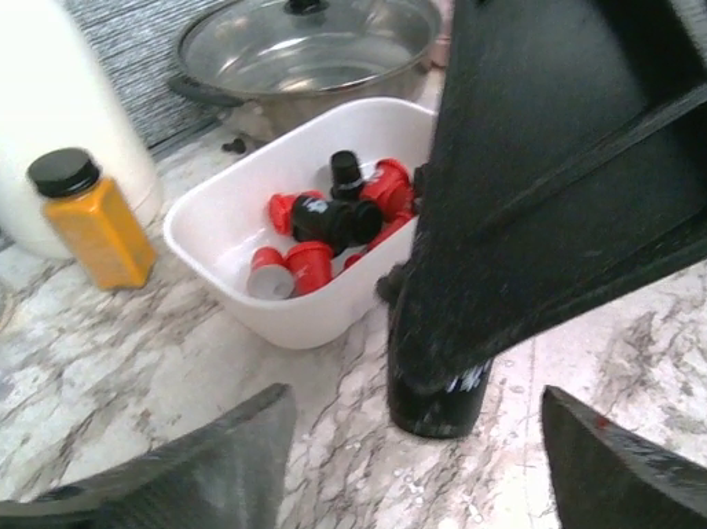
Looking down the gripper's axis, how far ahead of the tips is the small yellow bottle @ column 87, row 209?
Along the gripper's pointing direction, the small yellow bottle @ column 87, row 209 lies ahead of the fingertips by 222 mm.
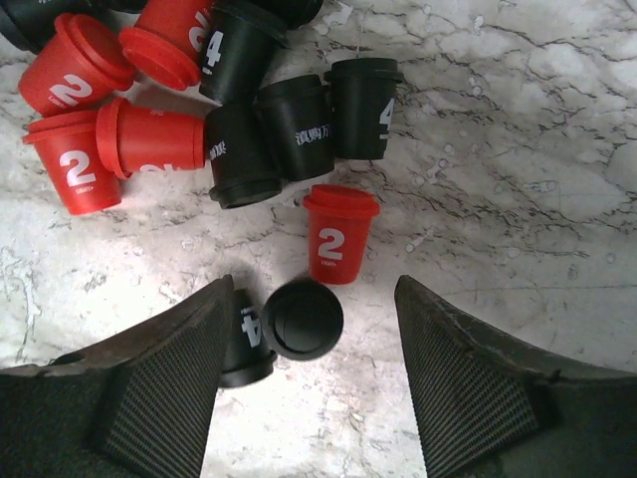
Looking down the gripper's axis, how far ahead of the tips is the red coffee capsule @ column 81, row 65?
Along the gripper's pointing direction, the red coffee capsule @ column 81, row 65 lies ahead of the fingertips by 80 mm.
